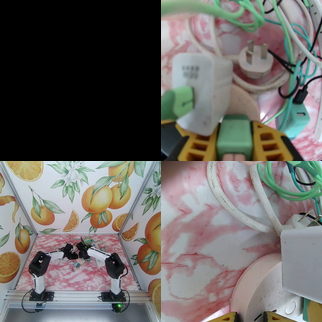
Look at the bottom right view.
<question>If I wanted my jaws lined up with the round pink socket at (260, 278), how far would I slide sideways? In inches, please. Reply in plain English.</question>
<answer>The arm's lateral step to align the jaws with the round pink socket at (260, 278) is 0.5 in right.</answer>
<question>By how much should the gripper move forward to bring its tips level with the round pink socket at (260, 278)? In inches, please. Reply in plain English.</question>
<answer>The along-axis distance from the fingertips to the round pink socket at (260, 278) works out to 0.4 in.</answer>
